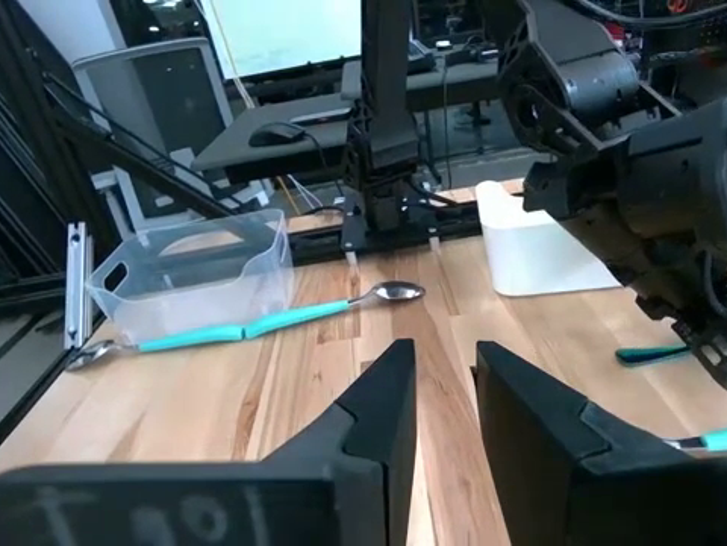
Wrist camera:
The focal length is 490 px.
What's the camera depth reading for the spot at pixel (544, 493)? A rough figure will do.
65 millimeters
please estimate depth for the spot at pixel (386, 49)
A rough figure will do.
489 millimeters
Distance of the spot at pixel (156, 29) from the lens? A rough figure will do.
3333 millimeters
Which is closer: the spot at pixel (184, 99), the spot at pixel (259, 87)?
the spot at pixel (184, 99)
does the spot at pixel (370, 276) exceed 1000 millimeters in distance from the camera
no
